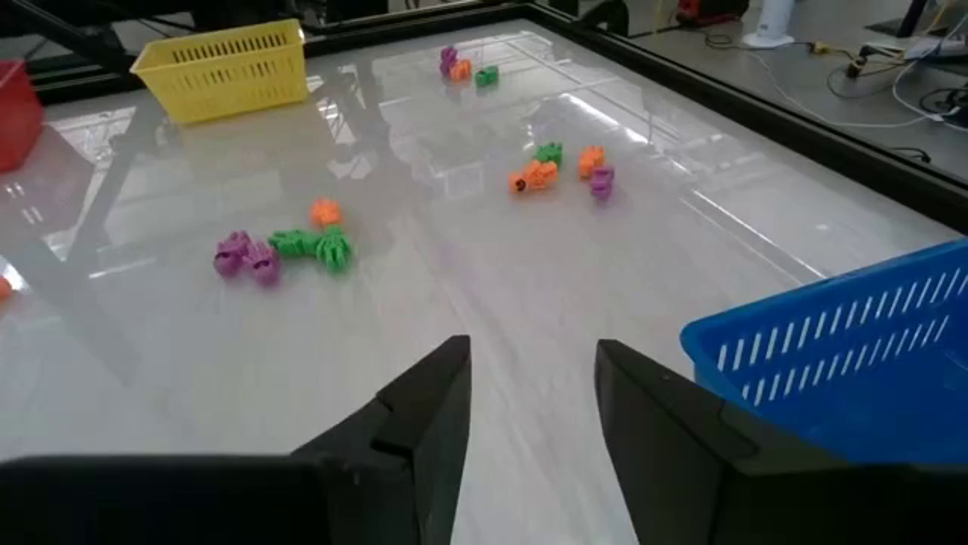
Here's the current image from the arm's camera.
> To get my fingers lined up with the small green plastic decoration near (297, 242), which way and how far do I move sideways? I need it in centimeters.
16 cm to the left
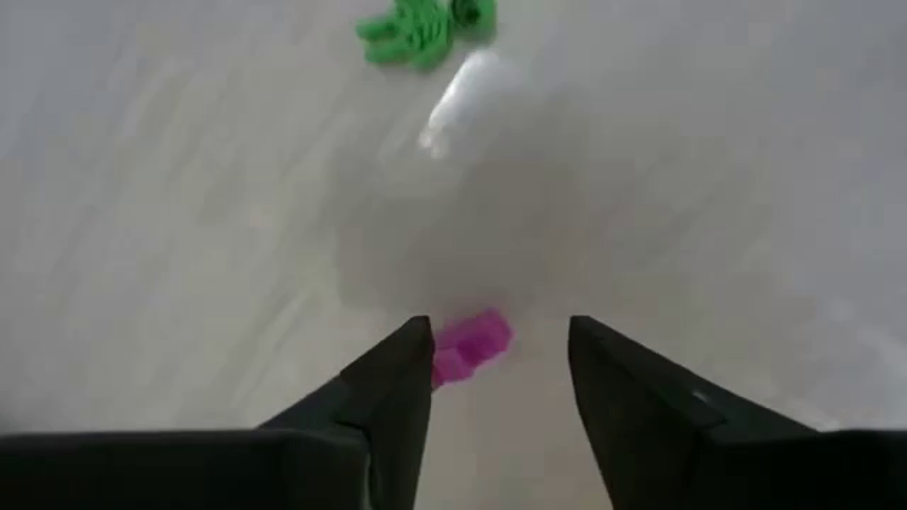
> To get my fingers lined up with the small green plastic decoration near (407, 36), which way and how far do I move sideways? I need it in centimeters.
2 cm to the left
